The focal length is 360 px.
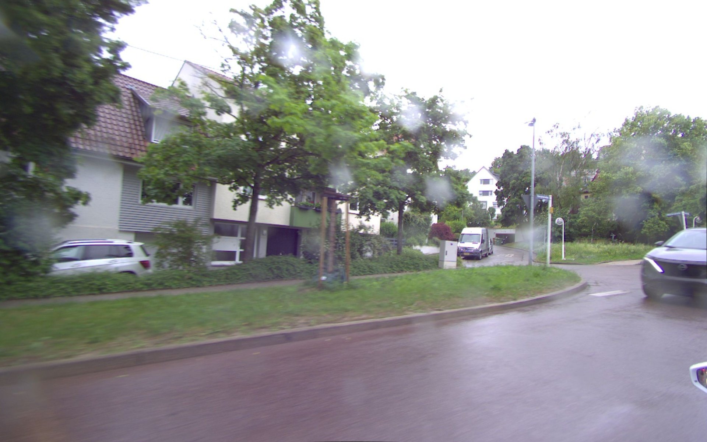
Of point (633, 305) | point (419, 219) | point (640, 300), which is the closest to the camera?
point (633, 305)

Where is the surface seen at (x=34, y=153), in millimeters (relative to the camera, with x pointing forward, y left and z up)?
(7729, 6859, 1448)

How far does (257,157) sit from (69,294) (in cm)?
560

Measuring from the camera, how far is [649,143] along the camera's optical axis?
3368 cm

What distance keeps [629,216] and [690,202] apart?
1963 cm

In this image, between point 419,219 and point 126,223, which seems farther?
point 419,219

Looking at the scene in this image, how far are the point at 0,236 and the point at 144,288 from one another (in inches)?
121

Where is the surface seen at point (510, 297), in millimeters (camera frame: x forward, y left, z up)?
(7092, -3026, -1393)

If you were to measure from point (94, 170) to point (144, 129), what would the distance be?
2733 millimetres

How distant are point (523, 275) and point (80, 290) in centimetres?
1077

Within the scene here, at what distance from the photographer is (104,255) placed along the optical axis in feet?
36.4

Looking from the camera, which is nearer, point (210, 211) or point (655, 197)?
point (210, 211)

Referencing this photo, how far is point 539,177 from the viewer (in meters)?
53.0

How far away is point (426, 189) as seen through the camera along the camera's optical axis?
1605 cm

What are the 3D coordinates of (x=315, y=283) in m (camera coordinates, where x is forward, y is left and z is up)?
(7.27, 0.82, -1.15)

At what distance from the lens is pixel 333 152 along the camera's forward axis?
300 inches

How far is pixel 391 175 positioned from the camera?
50.7ft

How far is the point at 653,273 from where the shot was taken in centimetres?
812

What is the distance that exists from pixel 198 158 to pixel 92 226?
5.52 metres

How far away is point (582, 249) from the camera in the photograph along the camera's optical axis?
27.8 m

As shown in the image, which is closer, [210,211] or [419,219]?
[210,211]

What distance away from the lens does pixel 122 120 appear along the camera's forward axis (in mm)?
15651

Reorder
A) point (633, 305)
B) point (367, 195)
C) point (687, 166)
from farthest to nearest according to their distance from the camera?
point (687, 166), point (367, 195), point (633, 305)
